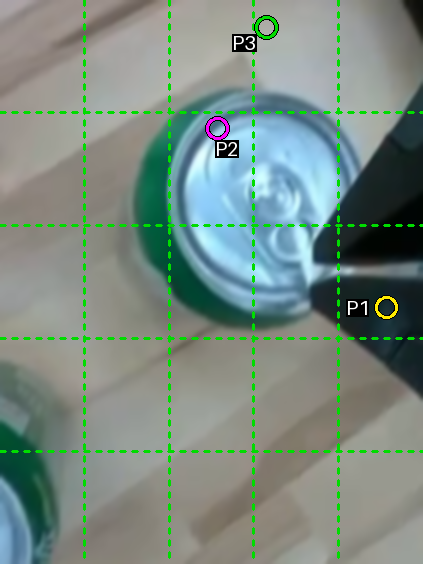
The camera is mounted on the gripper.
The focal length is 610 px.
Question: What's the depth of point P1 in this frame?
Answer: approx. 7.3 centimetres

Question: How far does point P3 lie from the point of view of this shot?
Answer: approx. 27.9 centimetres

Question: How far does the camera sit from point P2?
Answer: approx. 15.1 centimetres

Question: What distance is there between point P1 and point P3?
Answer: approx. 23.7 centimetres

